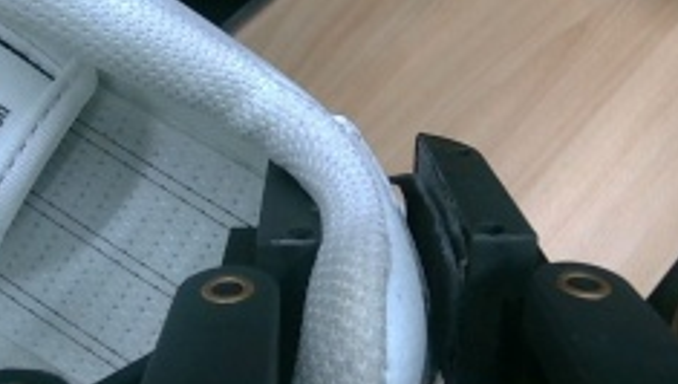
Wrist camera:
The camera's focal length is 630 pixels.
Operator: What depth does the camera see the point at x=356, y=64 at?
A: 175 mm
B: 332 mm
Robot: B
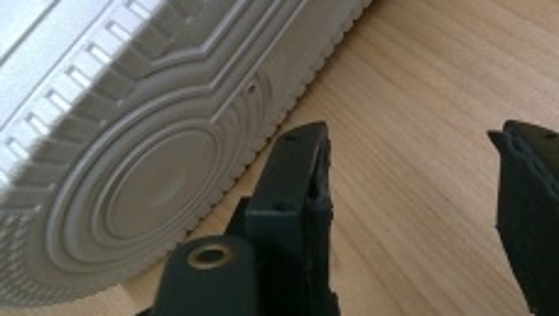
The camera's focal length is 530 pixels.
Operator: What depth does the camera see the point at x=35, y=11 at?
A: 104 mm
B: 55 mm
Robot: A
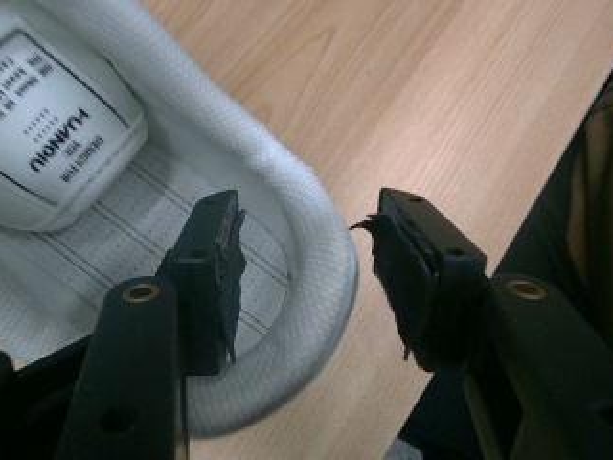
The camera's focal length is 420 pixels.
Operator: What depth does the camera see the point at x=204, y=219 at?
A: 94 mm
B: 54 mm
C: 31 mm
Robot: A
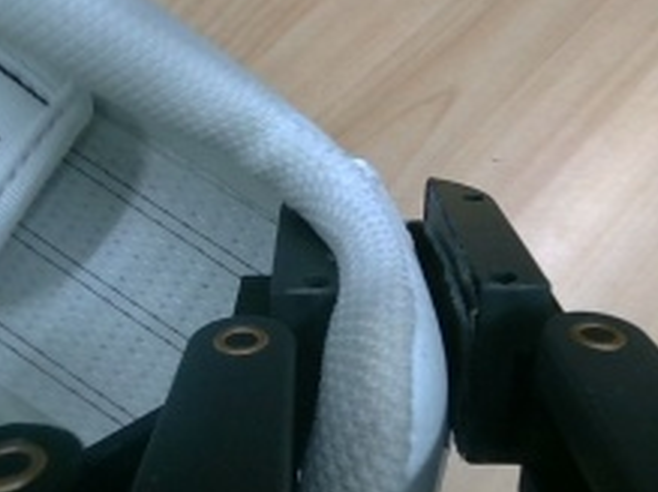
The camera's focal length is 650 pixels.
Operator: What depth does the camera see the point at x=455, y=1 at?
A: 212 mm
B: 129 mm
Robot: A
